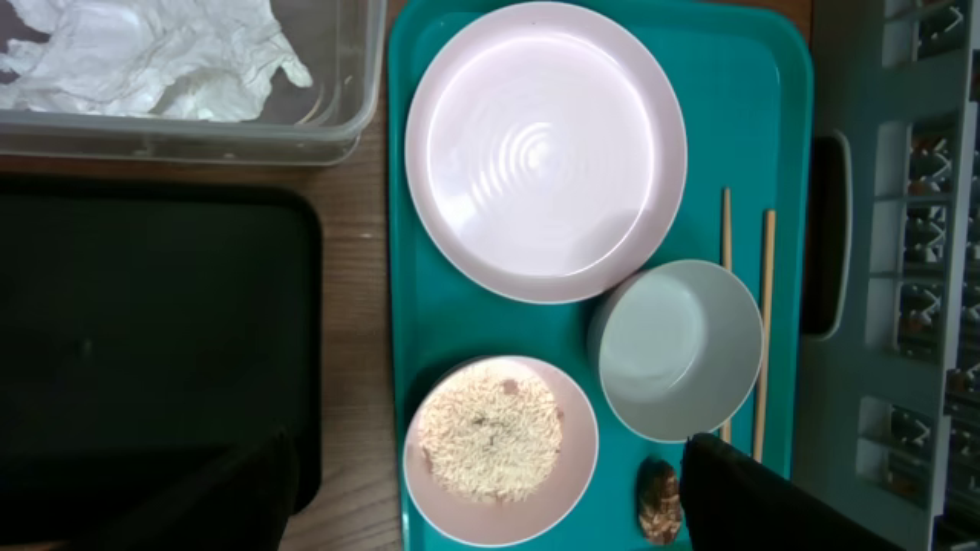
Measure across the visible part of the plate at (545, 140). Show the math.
Physical size: about 18.4 cm
Opposite edges: (406, 153), (686, 153)
Apparent size = 686 - 406 = 280 px
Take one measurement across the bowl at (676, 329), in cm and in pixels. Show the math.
Physical size: about 11.4 cm
Opposite edges: (601, 379), (761, 320)
Apparent size = sqrt((761 - 601)^2 + (379 - 320)^2) = 171 px
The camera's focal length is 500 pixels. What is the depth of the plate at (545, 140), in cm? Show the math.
Distance = focal length * physical size / apparent size = 500 * 18.4 / 280 = 32.9 cm
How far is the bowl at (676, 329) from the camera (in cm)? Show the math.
Distance = focal length * physical size / apparent size = 500 * 11.4 / 171 = 33.3 cm
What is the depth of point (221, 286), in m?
0.291
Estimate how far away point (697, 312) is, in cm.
36.4
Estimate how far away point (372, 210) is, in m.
0.310
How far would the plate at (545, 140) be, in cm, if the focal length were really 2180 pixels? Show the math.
Distance = focal length * physical size / apparent size = 2180 * 18.4 / 280 = 143.3 cm
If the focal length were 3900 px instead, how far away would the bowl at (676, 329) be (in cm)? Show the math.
Distance = focal length * physical size / apparent size = 3900 * 11.4 / 171 = 260.0 cm
